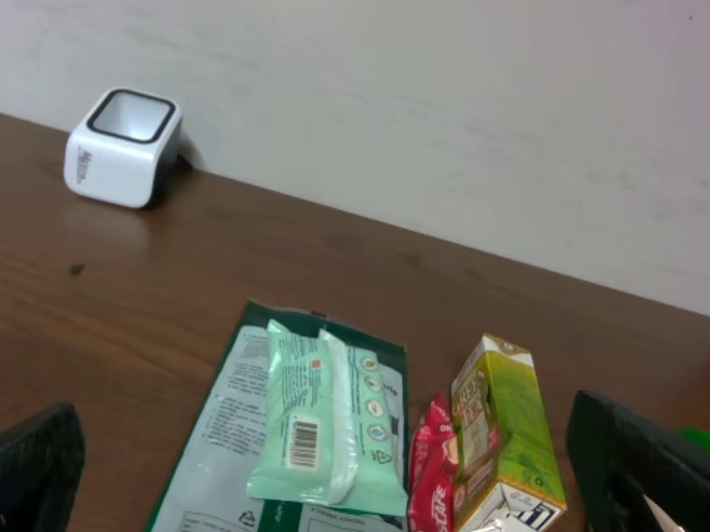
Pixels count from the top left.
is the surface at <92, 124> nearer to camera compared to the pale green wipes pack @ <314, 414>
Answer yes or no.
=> no
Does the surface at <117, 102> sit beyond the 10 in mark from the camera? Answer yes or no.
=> yes
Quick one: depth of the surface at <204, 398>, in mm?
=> 304 mm
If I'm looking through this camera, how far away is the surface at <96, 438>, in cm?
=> 25.6 cm
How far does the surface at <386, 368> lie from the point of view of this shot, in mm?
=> 374 mm
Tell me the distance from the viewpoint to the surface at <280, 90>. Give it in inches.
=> 21.9 in
